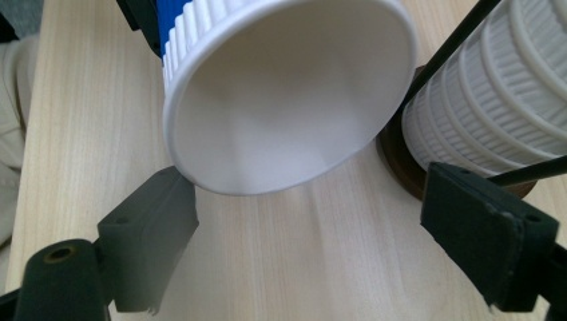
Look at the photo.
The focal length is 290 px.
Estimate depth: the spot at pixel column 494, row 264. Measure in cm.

6.6 cm.

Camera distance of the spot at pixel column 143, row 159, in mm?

I'd estimate 190 mm.

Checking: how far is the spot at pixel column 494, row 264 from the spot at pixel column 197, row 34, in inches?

approx 3.4 in

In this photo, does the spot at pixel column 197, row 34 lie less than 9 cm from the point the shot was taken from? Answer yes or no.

yes

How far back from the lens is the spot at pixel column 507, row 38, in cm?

Maybe 10.9 cm.

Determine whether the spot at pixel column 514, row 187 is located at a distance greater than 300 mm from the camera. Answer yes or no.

no

